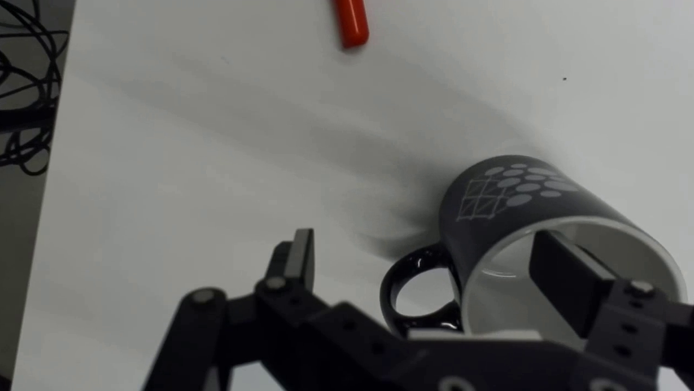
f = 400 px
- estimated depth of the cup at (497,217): 7.0 in
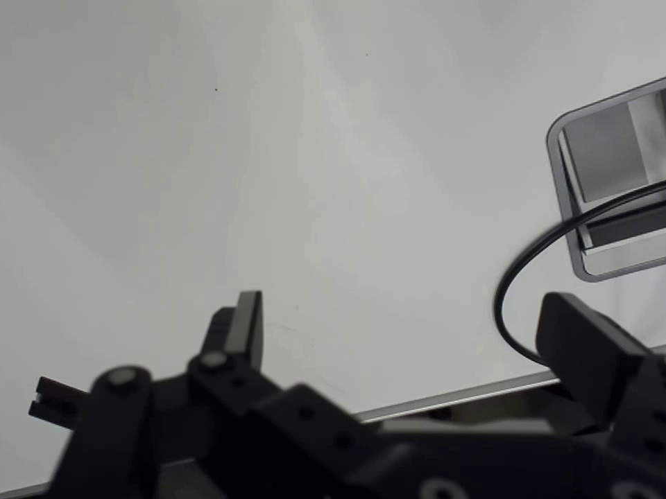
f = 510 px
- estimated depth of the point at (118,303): 18.8 in
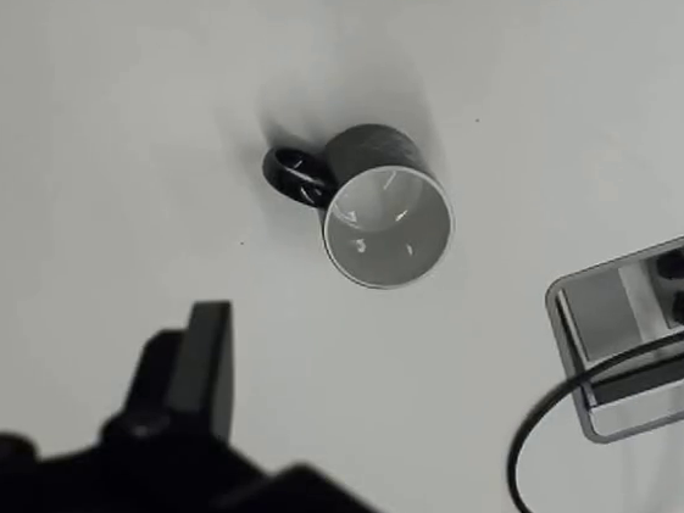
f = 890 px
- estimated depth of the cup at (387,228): 26.0 in
